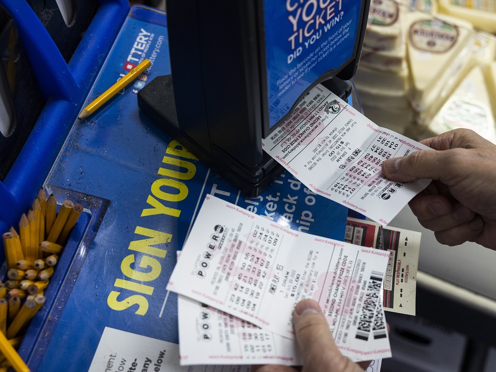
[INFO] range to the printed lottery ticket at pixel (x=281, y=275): 53.6 cm
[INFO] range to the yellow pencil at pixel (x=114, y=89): 62.6 cm
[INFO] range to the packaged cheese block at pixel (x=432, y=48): 88.4 cm
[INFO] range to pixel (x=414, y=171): 56.3 cm
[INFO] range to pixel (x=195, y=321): 50.3 cm
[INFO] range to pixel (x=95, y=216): 56.2 cm
